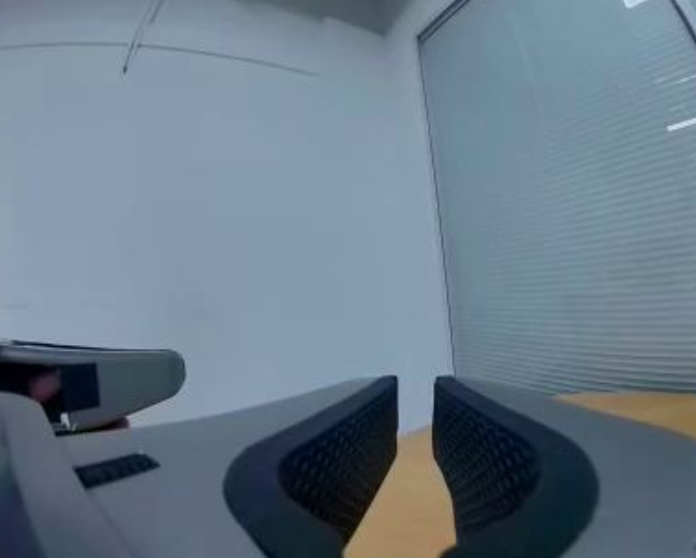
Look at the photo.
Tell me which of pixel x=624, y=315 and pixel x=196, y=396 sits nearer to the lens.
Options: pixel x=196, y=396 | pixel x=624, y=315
pixel x=624, y=315
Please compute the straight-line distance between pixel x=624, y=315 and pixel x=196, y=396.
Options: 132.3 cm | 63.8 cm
132.3 cm
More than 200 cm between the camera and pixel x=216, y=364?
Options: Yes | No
No
